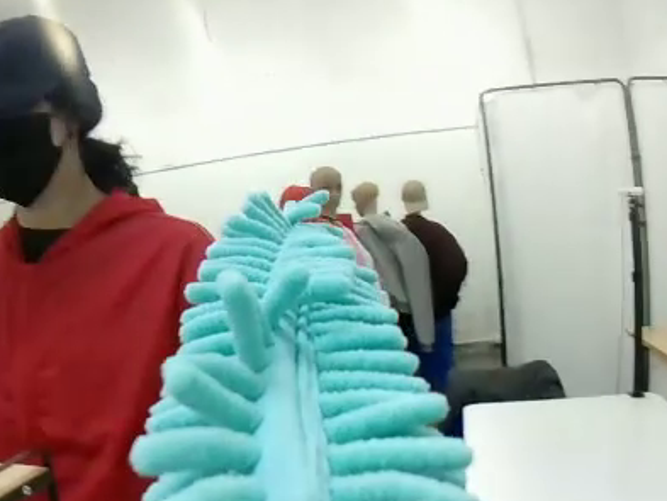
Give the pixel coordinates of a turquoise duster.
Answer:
(299, 462)

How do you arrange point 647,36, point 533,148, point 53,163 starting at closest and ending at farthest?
point 53,163
point 533,148
point 647,36

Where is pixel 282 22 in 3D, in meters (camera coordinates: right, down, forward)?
(-0.460, -2.248, 5.732)

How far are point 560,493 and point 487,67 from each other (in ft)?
16.853

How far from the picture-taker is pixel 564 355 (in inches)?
134.77

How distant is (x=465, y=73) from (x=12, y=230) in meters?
5.346

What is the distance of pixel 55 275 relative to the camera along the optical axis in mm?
690

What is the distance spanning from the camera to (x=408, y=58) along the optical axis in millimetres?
5604

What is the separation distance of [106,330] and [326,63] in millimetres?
5396

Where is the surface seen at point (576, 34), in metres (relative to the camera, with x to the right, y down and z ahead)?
(2.350, -2.112, 5.359)

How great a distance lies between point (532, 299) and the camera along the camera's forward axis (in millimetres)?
3487

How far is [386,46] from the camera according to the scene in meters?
5.626

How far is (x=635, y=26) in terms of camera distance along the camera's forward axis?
511.1cm

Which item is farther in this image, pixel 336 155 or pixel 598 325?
pixel 336 155

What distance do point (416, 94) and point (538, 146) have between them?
2326 mm

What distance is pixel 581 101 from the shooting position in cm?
338.7

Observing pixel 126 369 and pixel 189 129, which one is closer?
pixel 126 369

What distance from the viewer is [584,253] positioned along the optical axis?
133.31 inches
